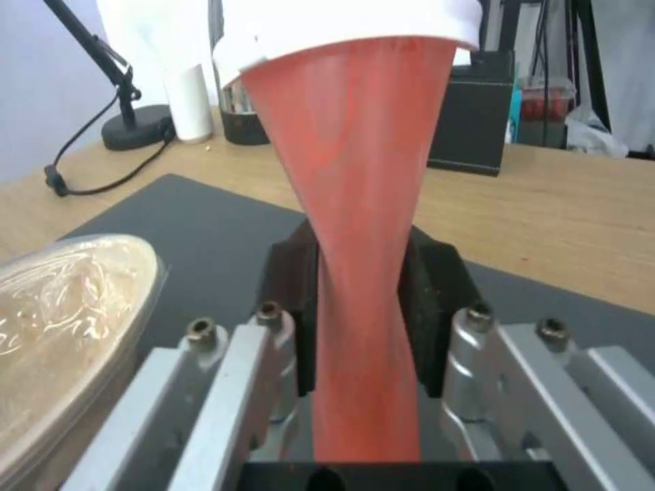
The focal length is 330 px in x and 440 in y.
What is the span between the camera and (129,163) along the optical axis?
56.6 centimetres

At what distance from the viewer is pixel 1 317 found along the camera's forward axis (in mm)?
228

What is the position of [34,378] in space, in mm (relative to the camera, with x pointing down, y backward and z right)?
(71, -227, -203)

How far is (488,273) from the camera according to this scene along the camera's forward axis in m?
0.300

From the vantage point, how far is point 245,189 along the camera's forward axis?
1.500 feet

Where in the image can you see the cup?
(357, 226)

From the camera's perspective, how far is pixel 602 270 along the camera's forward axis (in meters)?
0.290

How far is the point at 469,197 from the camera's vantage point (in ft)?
1.292

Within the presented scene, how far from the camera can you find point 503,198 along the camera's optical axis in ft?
1.265

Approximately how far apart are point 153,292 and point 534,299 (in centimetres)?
29.0

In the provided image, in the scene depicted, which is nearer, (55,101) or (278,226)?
(278,226)

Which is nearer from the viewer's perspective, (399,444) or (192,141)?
(399,444)

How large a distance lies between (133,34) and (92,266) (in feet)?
2.639

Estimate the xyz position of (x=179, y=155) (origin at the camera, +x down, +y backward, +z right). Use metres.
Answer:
(-0.110, -0.563, -0.253)

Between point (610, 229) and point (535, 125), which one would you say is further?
point (535, 125)

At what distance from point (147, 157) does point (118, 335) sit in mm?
458

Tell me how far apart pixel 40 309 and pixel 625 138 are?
2.939 m

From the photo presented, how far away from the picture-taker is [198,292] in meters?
0.316
